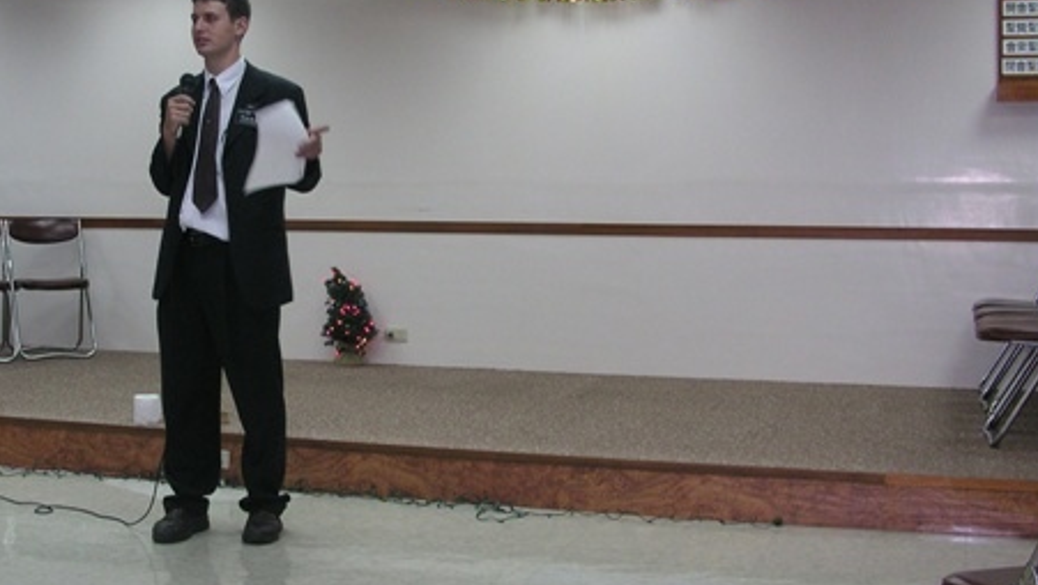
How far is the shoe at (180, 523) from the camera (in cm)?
512.2
